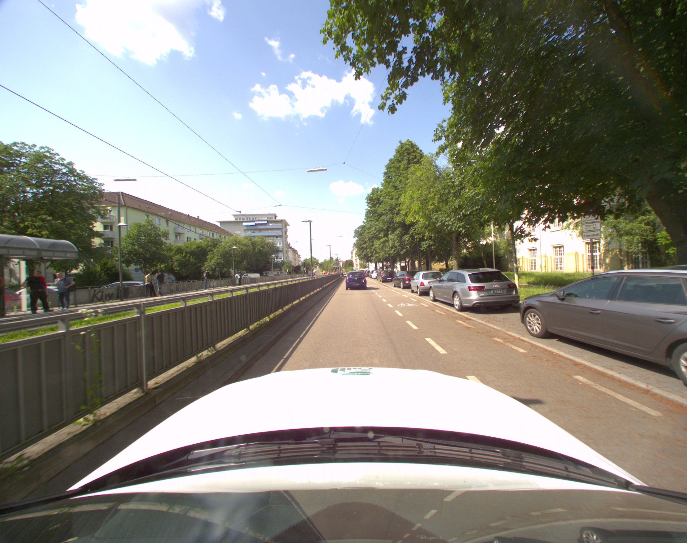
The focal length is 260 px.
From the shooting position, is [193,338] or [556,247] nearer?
[193,338]

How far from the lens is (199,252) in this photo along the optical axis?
4613 centimetres

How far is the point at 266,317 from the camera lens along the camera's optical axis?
7.04 metres

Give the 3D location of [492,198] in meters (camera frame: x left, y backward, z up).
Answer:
(-3.79, -6.77, 1.85)

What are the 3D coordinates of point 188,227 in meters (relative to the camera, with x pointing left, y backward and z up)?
(39.40, -63.48, 10.40)

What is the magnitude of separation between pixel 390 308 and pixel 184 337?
780 centimetres

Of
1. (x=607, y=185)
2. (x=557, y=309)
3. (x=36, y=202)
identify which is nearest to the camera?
(x=557, y=309)

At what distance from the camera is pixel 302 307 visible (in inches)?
403

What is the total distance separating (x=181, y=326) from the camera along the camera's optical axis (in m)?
3.48

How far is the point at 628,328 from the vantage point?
12.2ft

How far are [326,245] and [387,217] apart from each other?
378 inches

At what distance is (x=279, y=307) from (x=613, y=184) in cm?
948

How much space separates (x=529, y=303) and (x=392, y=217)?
20.8 meters

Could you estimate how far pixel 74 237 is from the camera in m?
24.6

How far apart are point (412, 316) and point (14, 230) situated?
29508 millimetres

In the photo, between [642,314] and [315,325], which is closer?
[642,314]

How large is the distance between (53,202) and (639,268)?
3289 centimetres

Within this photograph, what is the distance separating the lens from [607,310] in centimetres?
394

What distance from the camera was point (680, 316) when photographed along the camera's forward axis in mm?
3130

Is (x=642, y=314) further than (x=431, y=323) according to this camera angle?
No

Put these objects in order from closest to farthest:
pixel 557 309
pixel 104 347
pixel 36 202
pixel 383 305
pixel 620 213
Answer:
pixel 104 347, pixel 557 309, pixel 620 213, pixel 383 305, pixel 36 202

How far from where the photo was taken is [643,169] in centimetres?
419

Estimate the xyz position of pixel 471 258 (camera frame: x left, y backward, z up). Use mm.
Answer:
(-20603, -43136, 1882)
